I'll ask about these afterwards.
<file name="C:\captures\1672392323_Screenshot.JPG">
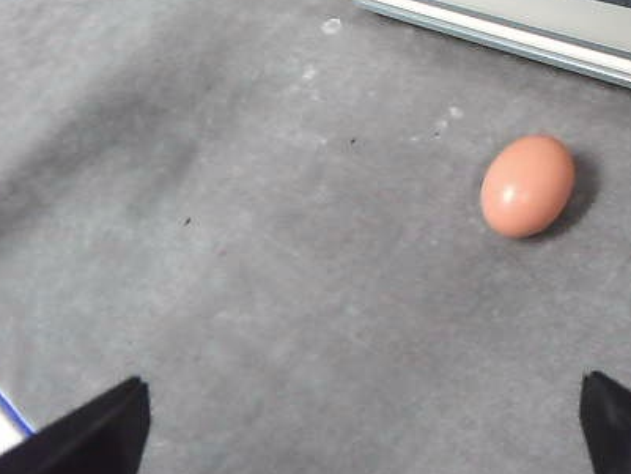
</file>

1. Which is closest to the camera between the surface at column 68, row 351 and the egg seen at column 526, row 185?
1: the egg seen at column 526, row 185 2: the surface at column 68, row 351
1
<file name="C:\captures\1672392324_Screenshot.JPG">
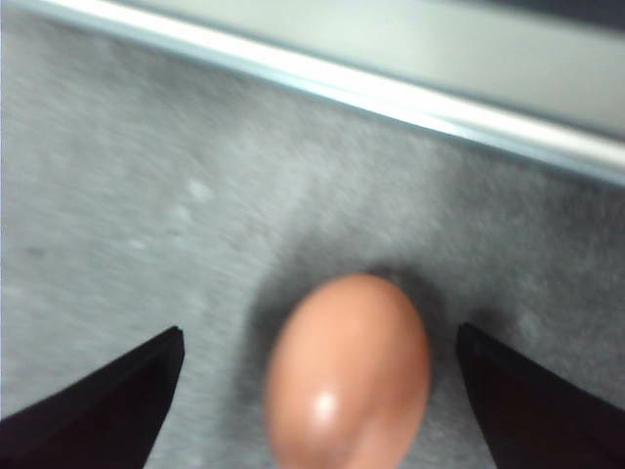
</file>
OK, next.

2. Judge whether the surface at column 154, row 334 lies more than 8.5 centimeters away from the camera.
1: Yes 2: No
1
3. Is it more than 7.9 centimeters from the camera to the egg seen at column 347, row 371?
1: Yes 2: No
1
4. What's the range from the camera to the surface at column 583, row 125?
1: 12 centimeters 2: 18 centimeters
1
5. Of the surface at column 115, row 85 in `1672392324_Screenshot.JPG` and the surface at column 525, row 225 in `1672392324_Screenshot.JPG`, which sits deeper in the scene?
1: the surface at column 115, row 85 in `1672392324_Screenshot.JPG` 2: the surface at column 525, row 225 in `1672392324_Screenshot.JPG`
1
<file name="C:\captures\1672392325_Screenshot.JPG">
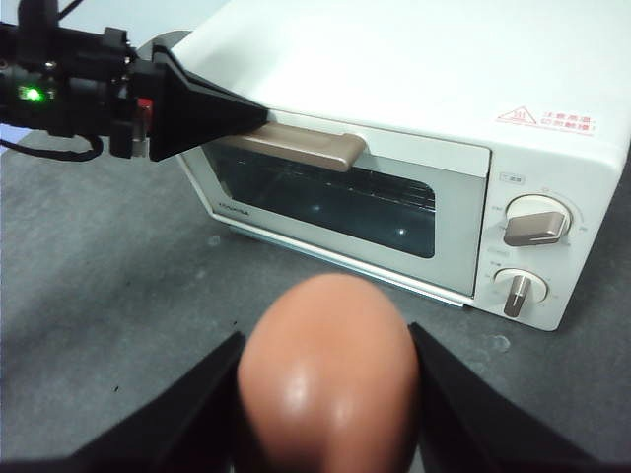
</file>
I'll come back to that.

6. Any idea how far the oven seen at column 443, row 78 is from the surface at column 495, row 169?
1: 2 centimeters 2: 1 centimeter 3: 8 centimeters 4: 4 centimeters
3
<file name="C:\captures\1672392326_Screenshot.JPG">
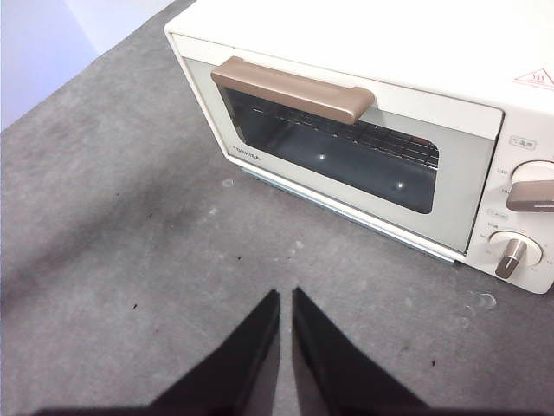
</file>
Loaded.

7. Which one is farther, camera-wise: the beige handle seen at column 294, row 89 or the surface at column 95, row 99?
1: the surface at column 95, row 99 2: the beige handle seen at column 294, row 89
1
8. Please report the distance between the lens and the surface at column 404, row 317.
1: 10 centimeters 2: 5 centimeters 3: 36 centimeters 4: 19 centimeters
3
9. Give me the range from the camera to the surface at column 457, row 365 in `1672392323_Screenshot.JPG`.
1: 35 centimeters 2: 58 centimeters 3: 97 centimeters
1
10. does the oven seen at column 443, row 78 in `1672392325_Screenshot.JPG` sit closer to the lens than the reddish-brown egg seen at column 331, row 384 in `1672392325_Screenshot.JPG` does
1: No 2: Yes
1
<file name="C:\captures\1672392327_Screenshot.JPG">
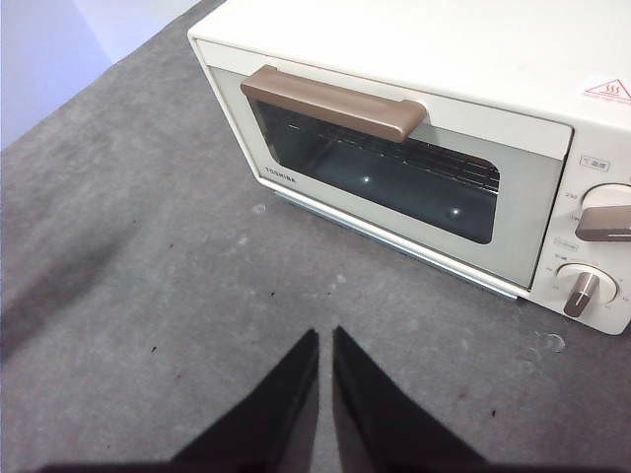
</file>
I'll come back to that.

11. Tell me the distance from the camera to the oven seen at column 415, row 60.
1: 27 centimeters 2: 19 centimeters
1
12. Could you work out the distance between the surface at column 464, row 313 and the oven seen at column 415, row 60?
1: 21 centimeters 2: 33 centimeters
1
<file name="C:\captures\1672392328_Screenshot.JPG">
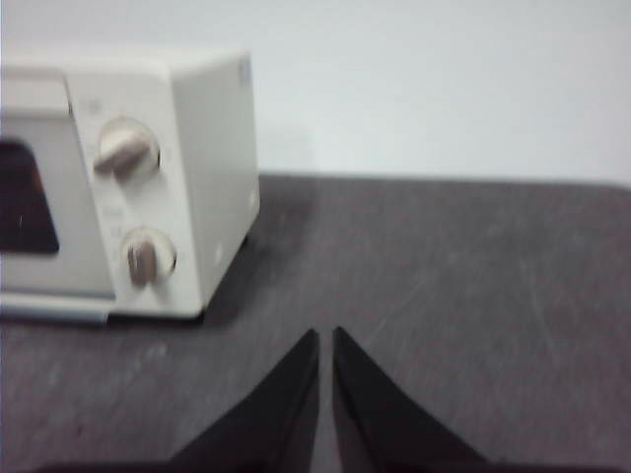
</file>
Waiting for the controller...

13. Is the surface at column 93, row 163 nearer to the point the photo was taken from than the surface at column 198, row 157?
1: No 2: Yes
2
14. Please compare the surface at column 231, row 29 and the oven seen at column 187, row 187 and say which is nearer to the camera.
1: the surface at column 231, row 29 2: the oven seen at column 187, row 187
2
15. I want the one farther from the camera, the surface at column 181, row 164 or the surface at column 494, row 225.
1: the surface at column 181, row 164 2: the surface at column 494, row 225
2
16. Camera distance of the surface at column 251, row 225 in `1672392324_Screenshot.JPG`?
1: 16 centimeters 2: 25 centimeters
1
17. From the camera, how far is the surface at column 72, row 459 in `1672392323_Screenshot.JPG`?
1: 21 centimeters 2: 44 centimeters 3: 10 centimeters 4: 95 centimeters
3
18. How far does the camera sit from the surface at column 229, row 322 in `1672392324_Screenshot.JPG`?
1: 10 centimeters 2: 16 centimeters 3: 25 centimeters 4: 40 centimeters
2
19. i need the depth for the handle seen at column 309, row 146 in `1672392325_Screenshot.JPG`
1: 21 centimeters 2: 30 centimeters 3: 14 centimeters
2
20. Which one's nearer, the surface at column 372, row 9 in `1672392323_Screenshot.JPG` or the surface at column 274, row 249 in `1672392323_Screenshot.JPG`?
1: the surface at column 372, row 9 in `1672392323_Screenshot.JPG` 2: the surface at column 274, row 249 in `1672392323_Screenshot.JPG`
2
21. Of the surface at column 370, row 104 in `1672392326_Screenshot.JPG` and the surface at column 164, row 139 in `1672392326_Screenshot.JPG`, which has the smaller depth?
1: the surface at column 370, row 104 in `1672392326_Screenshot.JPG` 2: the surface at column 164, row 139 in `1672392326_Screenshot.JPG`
1
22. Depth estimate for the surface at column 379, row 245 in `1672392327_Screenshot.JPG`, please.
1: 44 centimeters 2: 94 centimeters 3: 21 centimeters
1
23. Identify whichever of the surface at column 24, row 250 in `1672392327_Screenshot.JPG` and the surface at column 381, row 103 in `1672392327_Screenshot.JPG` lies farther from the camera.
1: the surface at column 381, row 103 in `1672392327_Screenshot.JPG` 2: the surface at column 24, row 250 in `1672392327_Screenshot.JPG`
2
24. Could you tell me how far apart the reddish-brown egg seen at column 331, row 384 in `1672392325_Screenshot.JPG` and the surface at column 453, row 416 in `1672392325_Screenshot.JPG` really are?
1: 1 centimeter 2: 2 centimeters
2
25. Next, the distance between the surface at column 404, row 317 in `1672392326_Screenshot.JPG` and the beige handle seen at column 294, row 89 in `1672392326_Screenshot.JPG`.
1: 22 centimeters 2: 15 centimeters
1
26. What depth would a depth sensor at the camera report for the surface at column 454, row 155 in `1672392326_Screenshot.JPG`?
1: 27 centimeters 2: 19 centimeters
1
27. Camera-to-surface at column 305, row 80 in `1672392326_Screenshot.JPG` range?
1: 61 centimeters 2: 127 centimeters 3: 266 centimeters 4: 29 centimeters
4
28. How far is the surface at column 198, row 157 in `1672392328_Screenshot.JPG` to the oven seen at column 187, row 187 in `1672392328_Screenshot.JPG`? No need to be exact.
3 centimeters
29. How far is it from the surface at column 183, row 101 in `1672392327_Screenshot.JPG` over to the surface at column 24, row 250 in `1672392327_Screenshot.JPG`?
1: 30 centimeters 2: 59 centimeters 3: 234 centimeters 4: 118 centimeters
1
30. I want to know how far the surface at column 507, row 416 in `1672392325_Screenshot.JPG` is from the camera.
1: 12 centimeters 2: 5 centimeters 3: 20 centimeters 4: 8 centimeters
4
